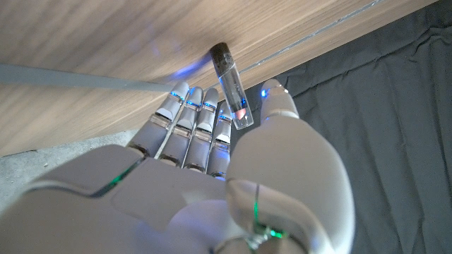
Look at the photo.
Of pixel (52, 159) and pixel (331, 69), pixel (52, 159) is lower.
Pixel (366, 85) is 5 inches above the table.
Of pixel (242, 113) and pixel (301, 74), pixel (242, 113) is higher.
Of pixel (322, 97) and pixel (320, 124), pixel (320, 124) is higher.
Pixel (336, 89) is 4 inches above the table.
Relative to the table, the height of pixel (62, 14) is 0 inches.
